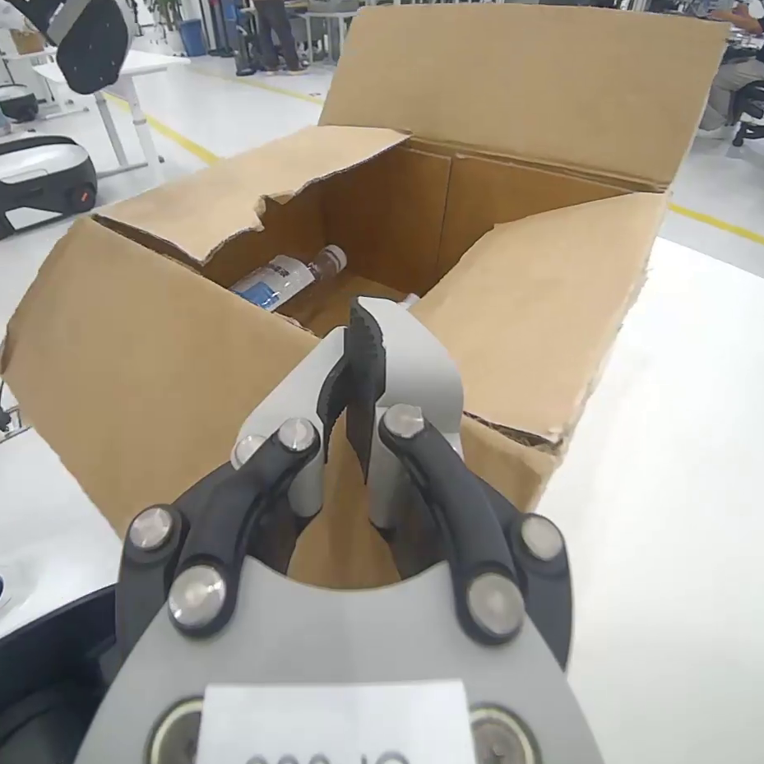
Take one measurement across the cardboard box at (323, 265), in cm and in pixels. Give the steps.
Real size ≈ 34.6 cm
Edges: (32, 282), (650, 246)
Apparent size = √((650 - 32)² + (282 - 246)²) = 619 px
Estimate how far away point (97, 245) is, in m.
0.224
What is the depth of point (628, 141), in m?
0.235
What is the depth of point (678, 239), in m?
1.650
